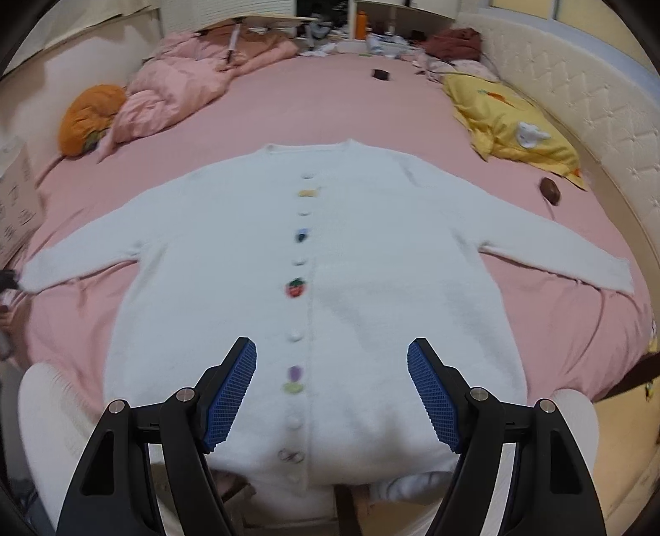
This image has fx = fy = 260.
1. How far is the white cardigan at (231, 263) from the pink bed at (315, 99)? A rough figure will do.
23 in.
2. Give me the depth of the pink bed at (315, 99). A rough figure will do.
25 in.
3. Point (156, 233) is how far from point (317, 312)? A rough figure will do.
11 in.
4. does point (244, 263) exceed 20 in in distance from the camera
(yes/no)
No.
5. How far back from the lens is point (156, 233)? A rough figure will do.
13 in.
